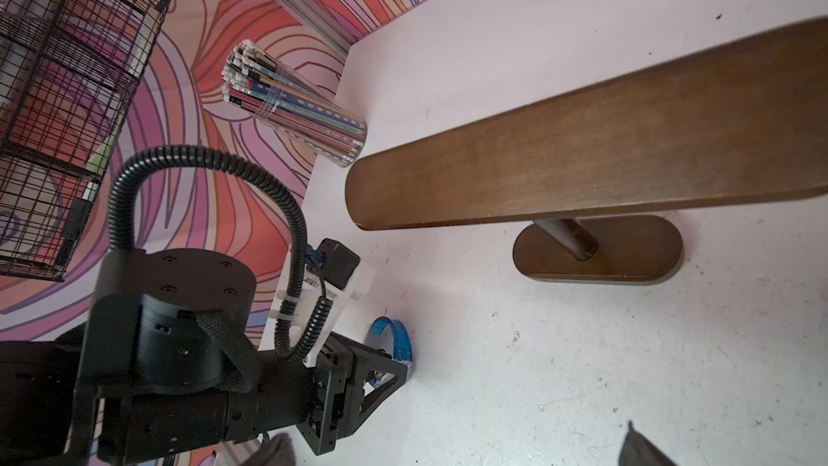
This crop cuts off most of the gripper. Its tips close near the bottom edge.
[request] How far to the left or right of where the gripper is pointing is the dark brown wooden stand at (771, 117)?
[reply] Right 8.9 centimeters.
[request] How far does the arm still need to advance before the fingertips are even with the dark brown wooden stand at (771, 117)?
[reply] Approximately 4.1 centimeters.
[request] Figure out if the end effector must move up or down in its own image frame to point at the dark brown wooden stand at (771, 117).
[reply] Up.
